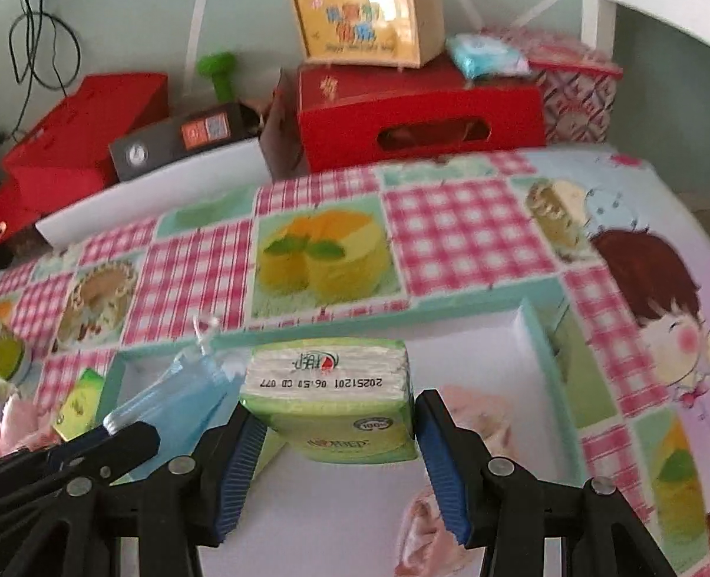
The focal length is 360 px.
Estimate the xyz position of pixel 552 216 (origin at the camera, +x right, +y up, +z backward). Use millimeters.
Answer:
(177, 66, -286)

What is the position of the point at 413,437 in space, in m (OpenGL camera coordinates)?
(0.019, -0.048, -0.109)

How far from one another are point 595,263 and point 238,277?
0.297 m

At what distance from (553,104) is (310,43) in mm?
389

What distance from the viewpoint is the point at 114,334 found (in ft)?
0.904

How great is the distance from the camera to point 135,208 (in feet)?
1.342

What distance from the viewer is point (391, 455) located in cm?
12.4

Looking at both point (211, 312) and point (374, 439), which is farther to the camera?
point (211, 312)

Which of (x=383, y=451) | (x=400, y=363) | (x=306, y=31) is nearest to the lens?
(x=400, y=363)

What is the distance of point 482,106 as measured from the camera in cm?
40.4

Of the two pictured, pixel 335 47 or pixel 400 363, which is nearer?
pixel 400 363

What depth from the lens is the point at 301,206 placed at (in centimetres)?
33.5

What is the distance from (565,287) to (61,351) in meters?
0.461

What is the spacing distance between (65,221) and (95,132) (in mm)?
141

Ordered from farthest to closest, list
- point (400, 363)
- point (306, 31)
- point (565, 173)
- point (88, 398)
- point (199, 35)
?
point (199, 35), point (306, 31), point (565, 173), point (88, 398), point (400, 363)

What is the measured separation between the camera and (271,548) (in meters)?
0.158

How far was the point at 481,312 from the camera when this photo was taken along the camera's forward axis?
0.219 meters

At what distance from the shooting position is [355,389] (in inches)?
3.56

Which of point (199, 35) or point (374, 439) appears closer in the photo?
point (374, 439)

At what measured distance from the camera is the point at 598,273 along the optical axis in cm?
24.2

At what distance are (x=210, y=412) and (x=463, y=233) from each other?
230 mm

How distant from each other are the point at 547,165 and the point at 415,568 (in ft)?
1.230

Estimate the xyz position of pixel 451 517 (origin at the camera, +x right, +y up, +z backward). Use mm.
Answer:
(23, -53, -70)
